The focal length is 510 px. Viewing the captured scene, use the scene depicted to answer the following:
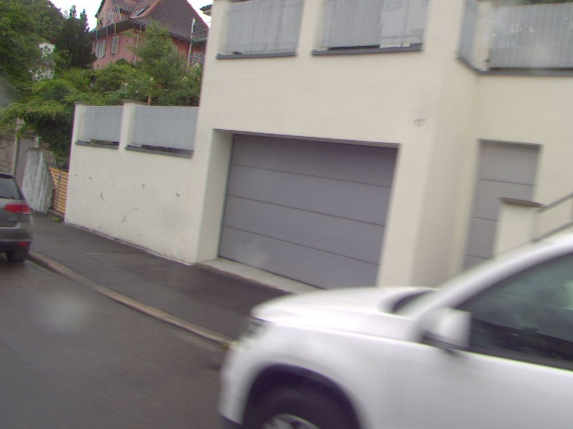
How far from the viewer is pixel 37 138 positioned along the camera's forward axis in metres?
22.4

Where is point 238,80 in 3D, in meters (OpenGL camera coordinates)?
(-0.80, 2.22, -9.14)

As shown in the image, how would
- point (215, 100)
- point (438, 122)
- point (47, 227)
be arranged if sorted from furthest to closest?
point (47, 227) > point (215, 100) > point (438, 122)

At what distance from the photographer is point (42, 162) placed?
17107 millimetres

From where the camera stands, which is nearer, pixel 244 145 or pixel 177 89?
pixel 244 145

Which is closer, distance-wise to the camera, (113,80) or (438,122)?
(438,122)

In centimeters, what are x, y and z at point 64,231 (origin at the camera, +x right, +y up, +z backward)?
(-490, -38, -1253)

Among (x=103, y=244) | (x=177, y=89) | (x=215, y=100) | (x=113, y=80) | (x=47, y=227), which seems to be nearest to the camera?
(x=215, y=100)

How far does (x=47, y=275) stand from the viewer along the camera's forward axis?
825 cm

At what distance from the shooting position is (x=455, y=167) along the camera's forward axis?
697 centimetres

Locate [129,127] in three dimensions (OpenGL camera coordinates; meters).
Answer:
(-3.30, 1.79, -11.76)

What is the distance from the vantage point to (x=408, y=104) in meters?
6.66

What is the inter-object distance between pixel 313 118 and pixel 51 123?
13856 millimetres

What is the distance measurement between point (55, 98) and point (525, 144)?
17028mm

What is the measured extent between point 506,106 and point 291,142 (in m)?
3.55

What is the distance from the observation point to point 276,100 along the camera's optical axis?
8.45m

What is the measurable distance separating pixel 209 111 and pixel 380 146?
11.7 ft

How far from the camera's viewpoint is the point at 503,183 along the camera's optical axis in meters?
7.04

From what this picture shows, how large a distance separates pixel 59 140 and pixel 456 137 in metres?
15.7

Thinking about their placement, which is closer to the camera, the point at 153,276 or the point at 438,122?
the point at 438,122

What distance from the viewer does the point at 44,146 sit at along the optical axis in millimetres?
18696

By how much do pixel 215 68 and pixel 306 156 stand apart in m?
2.52

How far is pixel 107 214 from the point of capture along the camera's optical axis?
1239 cm
